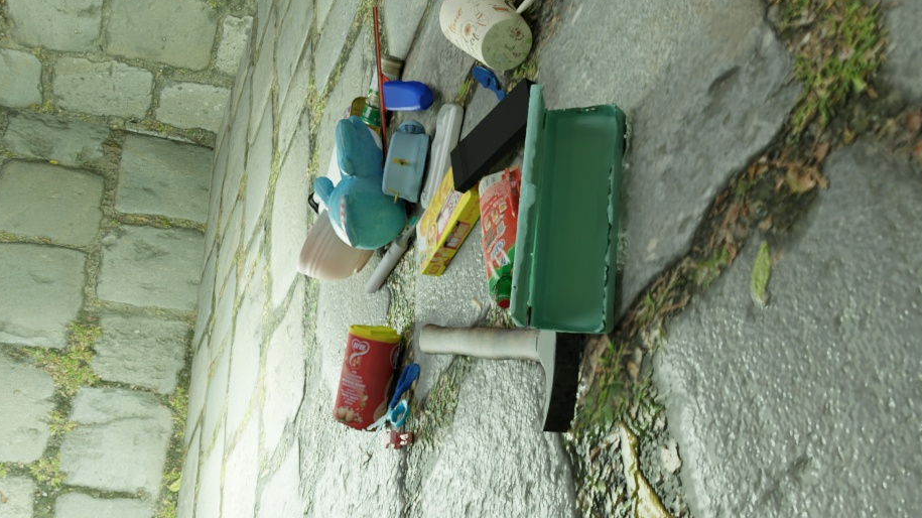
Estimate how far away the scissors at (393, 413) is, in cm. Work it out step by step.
Edges: (417, 363), (373, 432)
True size across the view ≈ 9.7 cm
Apparent size = sqrt((417 - 373)^2 + (432 - 363)^2) = 82 px
Focal length ≈ 920 px
Distance from the camera = focal length * true size / apparent size = 920 * 9.7 / 82 = 108.8 cm
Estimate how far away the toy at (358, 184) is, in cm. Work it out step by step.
Edges: (338, 121), (390, 242)
True size across the view ≈ 17.6 cm
Apparent size = sqrt((390 - 338)^2 + (242 - 121)^2) = 132 px
Distance from the camera = focal length * true size / apparent size = 920 * 17.6 / 132 = 122.7 cm
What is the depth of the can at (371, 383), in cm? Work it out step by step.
Edges: (377, 325), (356, 429)
True size across the view ≈ 13.4 cm
Apparent size = sqrt((377 - 356)^2 + (429 - 325)^2) = 106 px
Distance from the camera = focal length * true size / apparent size = 920 * 13.4 / 106 = 116.3 cm
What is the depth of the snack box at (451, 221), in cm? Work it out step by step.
Edges: (476, 183), (423, 274)
True size across the view ≈ 12.1 cm
Apparent size = sqrt((476 - 423)^2 + (274 - 183)^2) = 105 px
Distance from the camera = focal length * true size / apparent size = 920 * 12.1 / 105 = 106.0 cm
